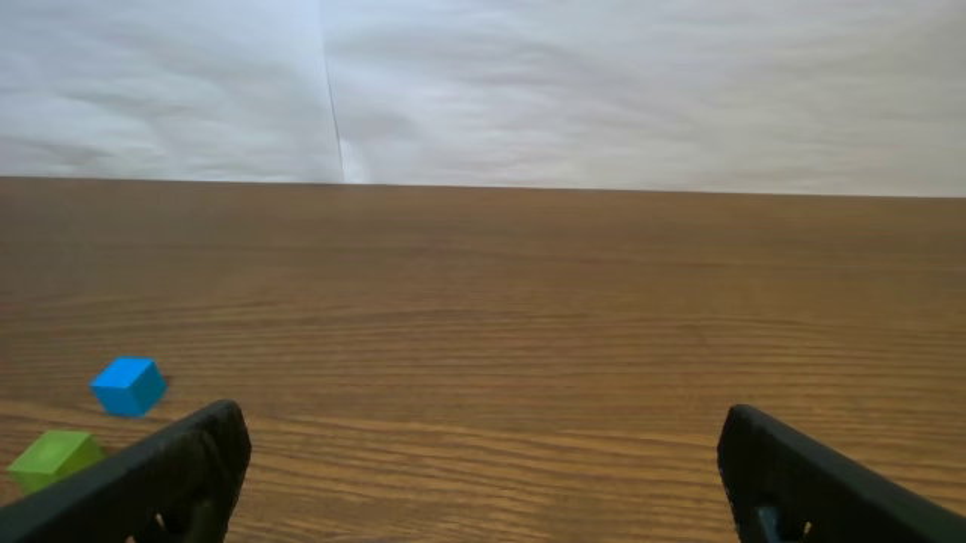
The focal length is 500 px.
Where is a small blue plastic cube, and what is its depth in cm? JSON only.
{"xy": [129, 385], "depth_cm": 31.1}
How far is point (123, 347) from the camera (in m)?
0.38
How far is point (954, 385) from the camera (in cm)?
34.5
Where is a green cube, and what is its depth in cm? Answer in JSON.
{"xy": [62, 453], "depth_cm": 26.4}
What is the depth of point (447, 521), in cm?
26.3
